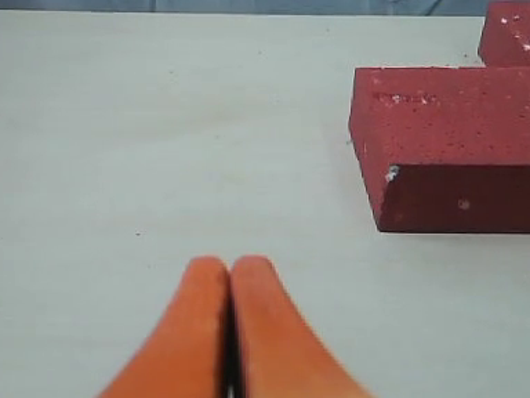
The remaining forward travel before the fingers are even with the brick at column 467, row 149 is 25.6 cm.
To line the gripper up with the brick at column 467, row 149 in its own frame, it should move 13.7 cm to the right and 7.4 cm down.
